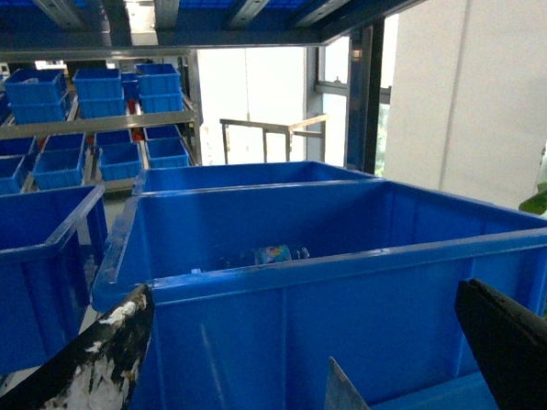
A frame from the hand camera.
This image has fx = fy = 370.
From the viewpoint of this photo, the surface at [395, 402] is 13.8 inches away.
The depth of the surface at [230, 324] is 11.4 inches.
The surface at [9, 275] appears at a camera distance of 17.6 inches.
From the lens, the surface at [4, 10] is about 25.5 inches away.
